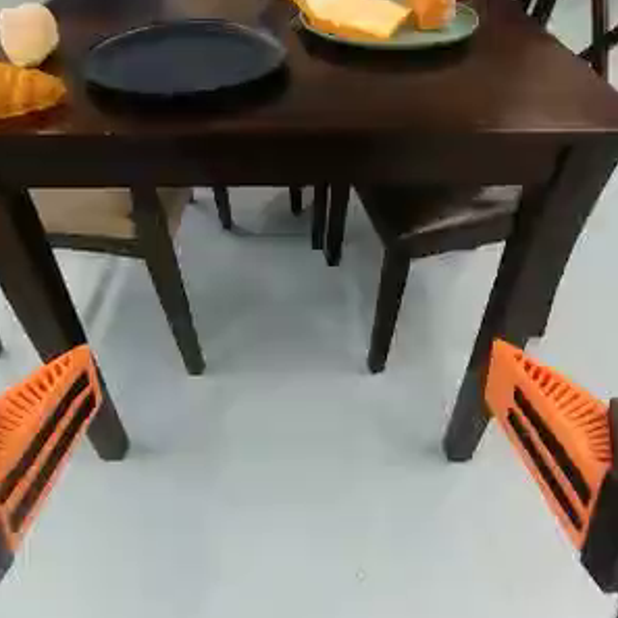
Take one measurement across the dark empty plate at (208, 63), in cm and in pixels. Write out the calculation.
True size ≈ 24.8 cm
Edge pixels: (82, 63), (286, 63)
Size in the image = 286 - 82 = 204 px
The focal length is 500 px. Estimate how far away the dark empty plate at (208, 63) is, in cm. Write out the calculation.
Distance = focal length * true size / size in the image = 500 * 24.8 / 204 = 60.8 cm
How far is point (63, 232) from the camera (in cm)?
83.5
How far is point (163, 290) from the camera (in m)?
0.930
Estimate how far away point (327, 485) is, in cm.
96.6
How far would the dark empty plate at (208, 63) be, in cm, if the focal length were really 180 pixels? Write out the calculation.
Distance = focal length * true size / size in the image = 180 * 24.8 / 204 = 21.9 cm
